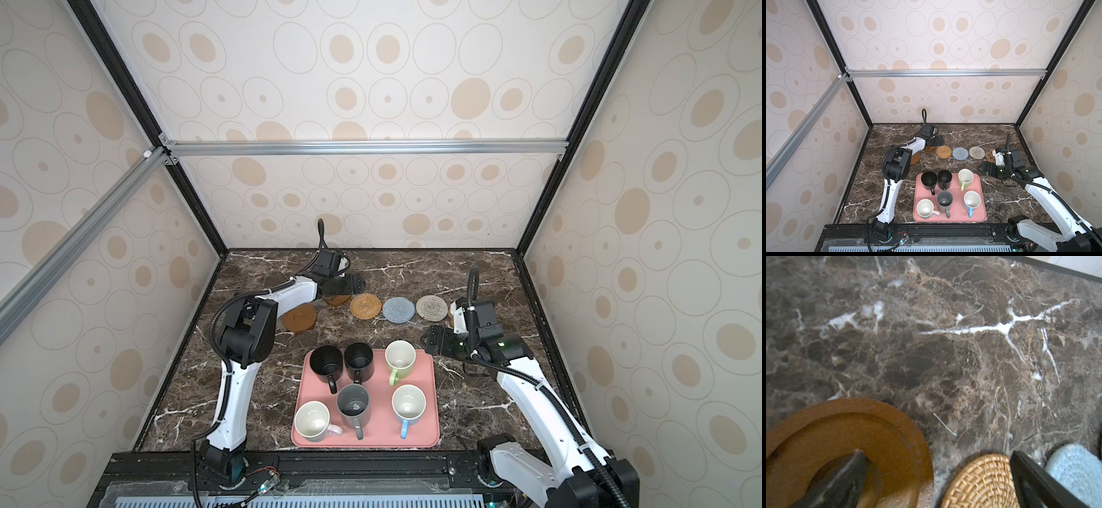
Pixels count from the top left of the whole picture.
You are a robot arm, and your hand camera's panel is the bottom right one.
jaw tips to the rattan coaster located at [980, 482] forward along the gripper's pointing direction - 0.011 meters
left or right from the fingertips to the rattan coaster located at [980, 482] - Right
